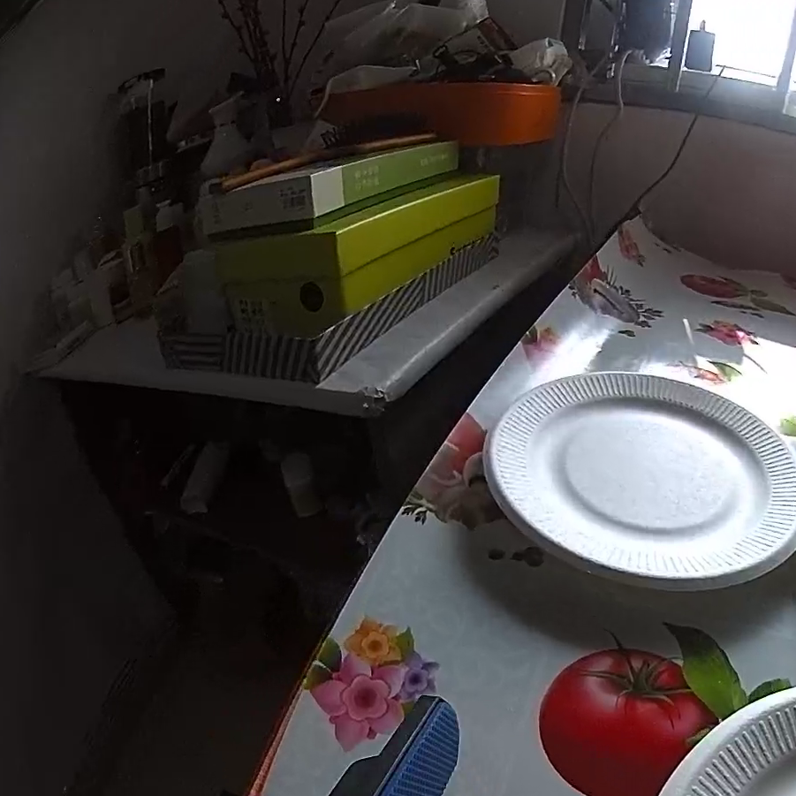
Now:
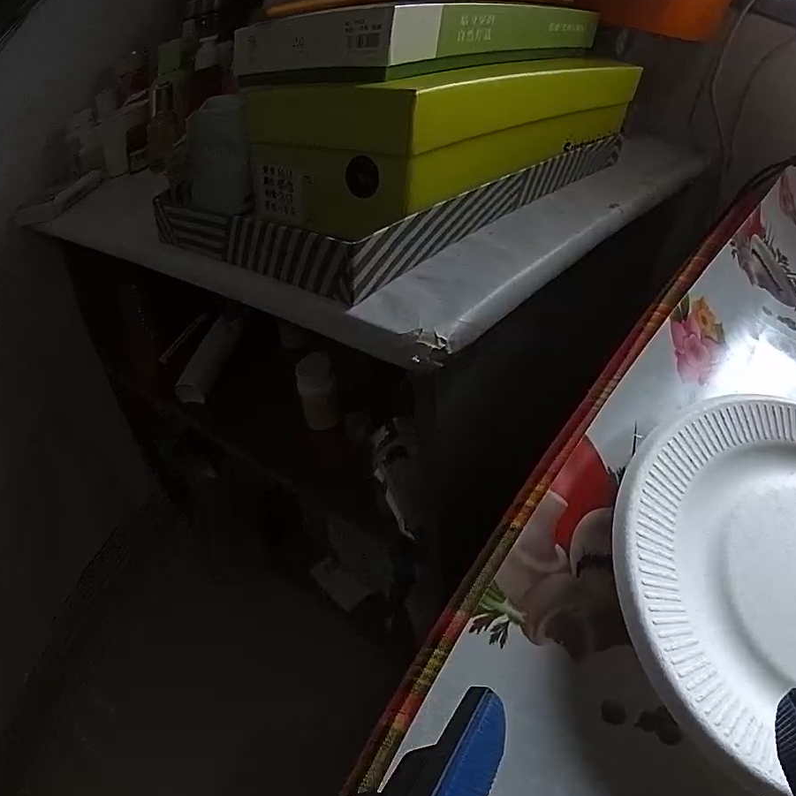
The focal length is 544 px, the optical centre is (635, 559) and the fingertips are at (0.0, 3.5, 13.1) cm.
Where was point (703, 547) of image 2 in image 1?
[547, 458]
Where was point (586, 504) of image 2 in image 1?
[471, 449]
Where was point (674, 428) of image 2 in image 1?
[523, 398]
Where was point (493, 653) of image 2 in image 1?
[416, 529]
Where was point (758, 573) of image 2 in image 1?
[590, 468]
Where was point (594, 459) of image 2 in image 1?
[474, 425]
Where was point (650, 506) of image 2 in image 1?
[506, 438]
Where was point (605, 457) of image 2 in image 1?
[482, 423]
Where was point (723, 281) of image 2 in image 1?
[568, 314]
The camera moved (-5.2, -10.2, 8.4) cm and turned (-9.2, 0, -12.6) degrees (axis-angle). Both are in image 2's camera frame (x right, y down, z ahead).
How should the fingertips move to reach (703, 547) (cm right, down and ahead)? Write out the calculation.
In image 1: (547, 458)
Lens distortion: small
Without the rotation = (547, 458) rotated by (9.2, 0, 12.6) degrees = (578, 347)
Parallax in y = 347 - 547 = -200 px
Pixels from centre = 347 - 559 = -212 px
Depth = (focal length * move down - pixels from centre * move ahead) / parallax = (544 * (-10.2) - (-212) * 8.4) / (-200) = (-5548.8 - (-1780.8)) / (-200) = -3768 / (-200) = 18.8 cm
Right of the camera = (x - centre x) * depth / focal length = (703 - 635) * 18.8 / 544 = 2.4 cm
Down from the camera = (y - centre y) * depth / focal length = (547 - 559) * 18.8 / 544 = -0.4 cm
Offset = (right, down, depth) - fingertips = (2.4, -0.4, 18.8) - (0.0, 3.5, 13.1) = (2.4, -3.9, 5.7) cm
Between the fingers? no
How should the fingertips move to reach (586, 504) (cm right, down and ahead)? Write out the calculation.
In image 1: (471, 449)
Lens distortion: small
Without the rotation = (471, 449) rotated by (9.2, 0, 12.6) degrees = (502, 319)
Parallax in y = 319 - 504 = -185 px
Pixels from centre = 319 - 559 = -240 px
Depth = (focal length * move down - pixels from centre * move ahead) / parallax = (544 * (-10.2) - (-240) * 8.4) / (-185) = (-5548.8 - (-2016)) / (-185) = -3532.8 / (-185) = 19.1 cm
Right of the camera = (x - centre x) * depth / focal length = (586 - 635) * 19.1 / 544 = -1.7 cm
Down from the camera = (y - centre y) * depth / focal length = (504 - 559) * 19.1 / 544 = -1.9 cm
Offset = (right, down, depth) - fingertips = (-1.7, -1.9, 19.1) - (0.0, 3.5, 13.1) = (-1.7, -5.4, 6.0) cm
Between the fingers? no
